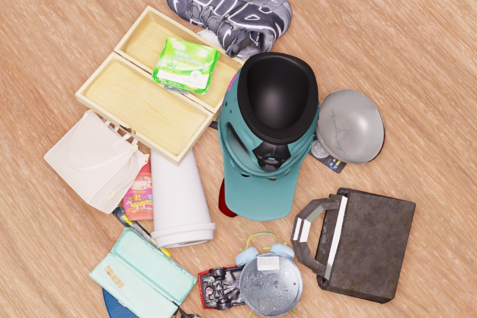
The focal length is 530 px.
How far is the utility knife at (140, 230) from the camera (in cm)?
112.0
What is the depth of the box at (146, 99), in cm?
104.7
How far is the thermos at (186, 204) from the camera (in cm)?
105.8
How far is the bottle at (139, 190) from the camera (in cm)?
110.2
